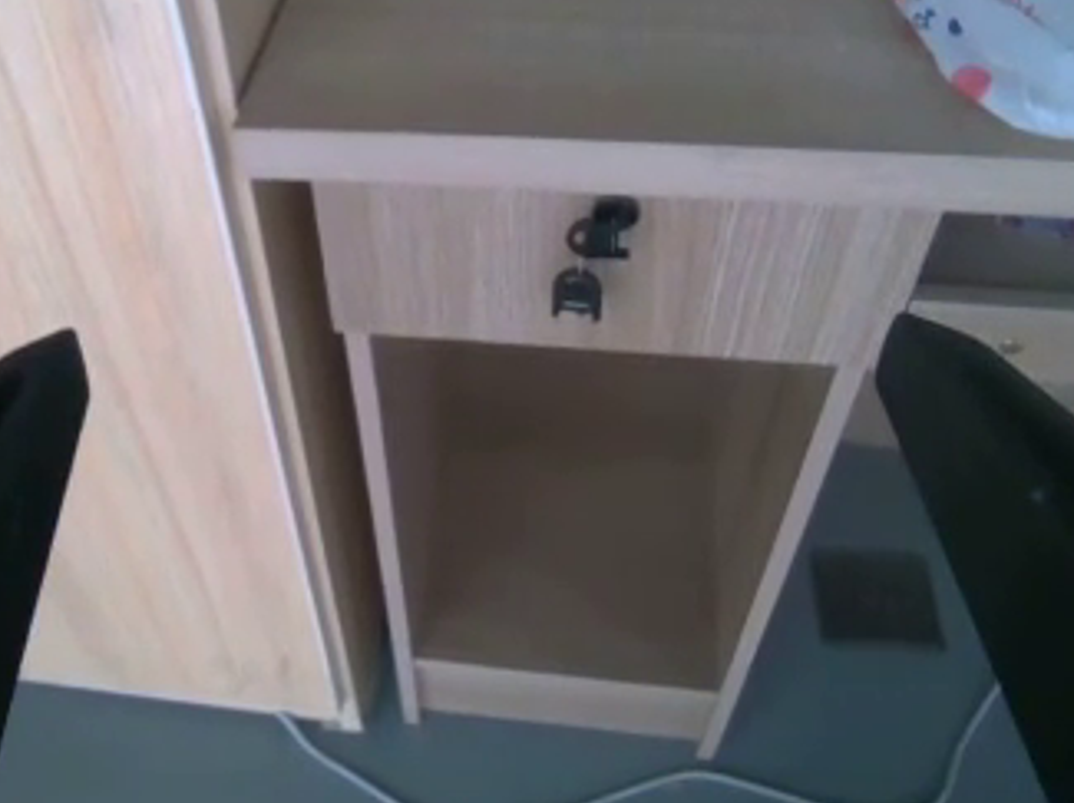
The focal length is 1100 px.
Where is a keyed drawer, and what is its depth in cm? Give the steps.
Pixel: (768, 282)
Opposite edges: (325, 259), (909, 288)
Apparent span = √((909 − 325)² + (288 − 259)²) = 585 px
Physical span ≈ 28.0 cm
Depth = focal length × physical span / apparent span = 1100 × 28.0 / 585 = 52.6 cm
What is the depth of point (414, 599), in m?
0.89
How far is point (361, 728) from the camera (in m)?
0.98
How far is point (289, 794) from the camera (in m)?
0.97
